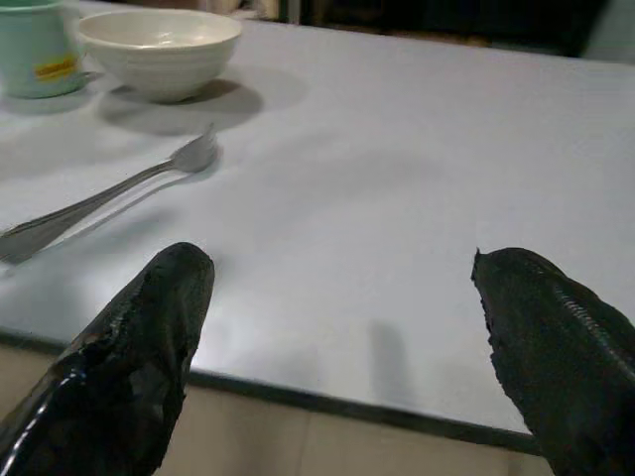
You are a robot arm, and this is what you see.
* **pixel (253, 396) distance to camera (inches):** 7
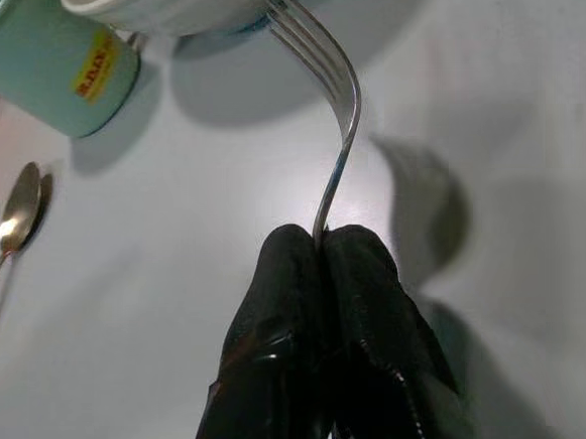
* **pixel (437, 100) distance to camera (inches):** 5
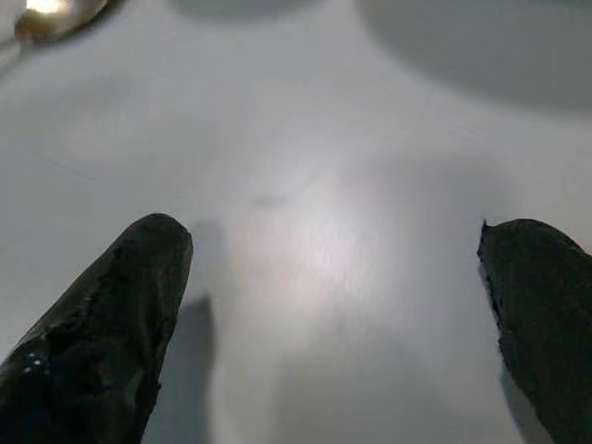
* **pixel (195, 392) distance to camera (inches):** 4
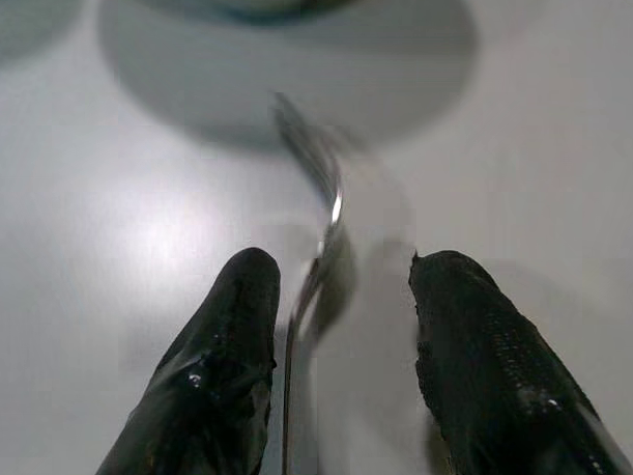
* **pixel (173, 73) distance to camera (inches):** 6
